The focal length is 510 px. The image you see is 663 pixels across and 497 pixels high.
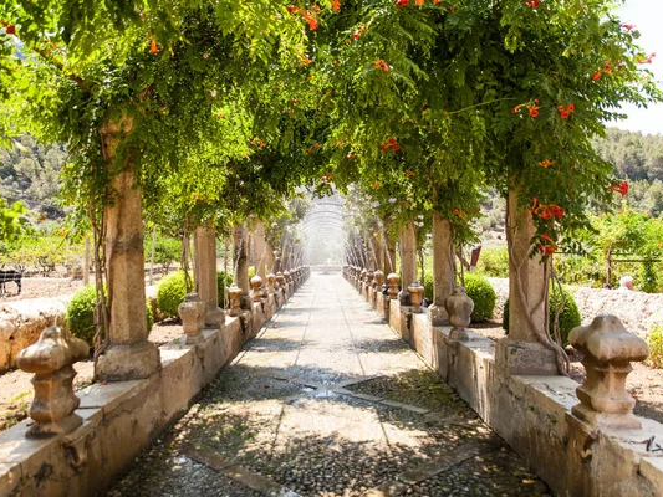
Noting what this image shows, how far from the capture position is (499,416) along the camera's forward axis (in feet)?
14.6

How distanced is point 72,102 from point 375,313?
12697 millimetres

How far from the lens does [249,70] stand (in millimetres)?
3856

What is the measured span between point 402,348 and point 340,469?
5474 millimetres

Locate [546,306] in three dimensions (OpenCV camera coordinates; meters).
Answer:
(1.80, 0.48, 4.29)

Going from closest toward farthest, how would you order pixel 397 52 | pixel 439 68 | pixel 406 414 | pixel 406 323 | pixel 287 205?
pixel 397 52 < pixel 439 68 < pixel 406 414 < pixel 406 323 < pixel 287 205

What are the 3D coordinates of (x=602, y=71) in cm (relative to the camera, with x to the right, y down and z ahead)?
(168, -110, 320)

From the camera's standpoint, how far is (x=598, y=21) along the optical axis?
2938 mm

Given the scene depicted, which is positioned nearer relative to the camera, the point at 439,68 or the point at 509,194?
the point at 439,68

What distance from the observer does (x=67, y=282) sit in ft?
67.1

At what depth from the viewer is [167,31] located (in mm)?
2447

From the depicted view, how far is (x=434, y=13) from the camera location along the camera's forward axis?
3420 millimetres

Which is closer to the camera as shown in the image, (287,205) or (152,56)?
(152,56)

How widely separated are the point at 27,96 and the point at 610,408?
423 cm

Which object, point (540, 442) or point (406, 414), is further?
point (406, 414)

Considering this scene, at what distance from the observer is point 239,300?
10247mm

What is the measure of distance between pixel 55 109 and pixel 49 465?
2.56 meters

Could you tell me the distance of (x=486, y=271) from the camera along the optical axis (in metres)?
19.4

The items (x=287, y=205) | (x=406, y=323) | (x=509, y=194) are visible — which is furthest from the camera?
(x=287, y=205)

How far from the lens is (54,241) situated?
17033mm

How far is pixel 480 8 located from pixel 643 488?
268 cm

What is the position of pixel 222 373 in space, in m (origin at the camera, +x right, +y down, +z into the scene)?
(-1.58, 1.80, 7.24)

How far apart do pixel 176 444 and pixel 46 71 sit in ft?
10.5
